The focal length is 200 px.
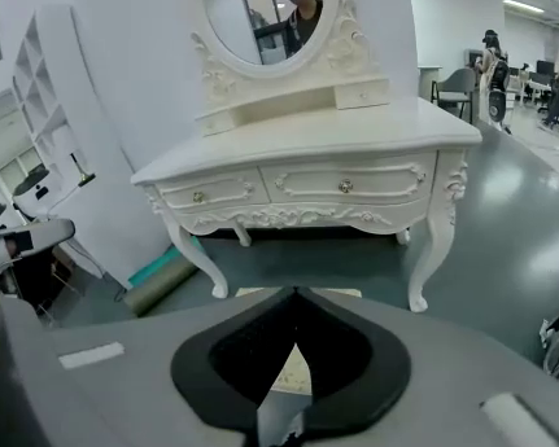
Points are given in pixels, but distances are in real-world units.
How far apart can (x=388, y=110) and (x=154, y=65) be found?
101.3cm

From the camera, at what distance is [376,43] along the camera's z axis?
0.420m

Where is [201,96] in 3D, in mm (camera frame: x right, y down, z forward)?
(-353, -536, 718)

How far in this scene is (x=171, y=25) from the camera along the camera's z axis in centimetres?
51.0

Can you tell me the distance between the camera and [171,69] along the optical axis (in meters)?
0.654

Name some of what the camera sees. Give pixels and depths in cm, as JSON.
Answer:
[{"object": "table", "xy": [309, 175], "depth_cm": 42.5}]

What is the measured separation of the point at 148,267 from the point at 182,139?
36.89 inches

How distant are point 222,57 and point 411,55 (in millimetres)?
692

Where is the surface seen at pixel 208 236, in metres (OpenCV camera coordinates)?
(-0.544, 0.107, 1.490)

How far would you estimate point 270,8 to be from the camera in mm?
440

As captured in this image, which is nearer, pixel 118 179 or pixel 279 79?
pixel 279 79

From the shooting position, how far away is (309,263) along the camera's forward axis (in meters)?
1.104

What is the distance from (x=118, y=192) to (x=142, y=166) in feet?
0.784

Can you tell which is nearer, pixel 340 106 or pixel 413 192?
pixel 413 192

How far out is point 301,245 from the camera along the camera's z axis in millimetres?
1208

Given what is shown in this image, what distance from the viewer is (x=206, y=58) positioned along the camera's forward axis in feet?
1.926

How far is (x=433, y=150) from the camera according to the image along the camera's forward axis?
0.968ft

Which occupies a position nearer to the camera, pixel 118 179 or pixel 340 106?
pixel 340 106
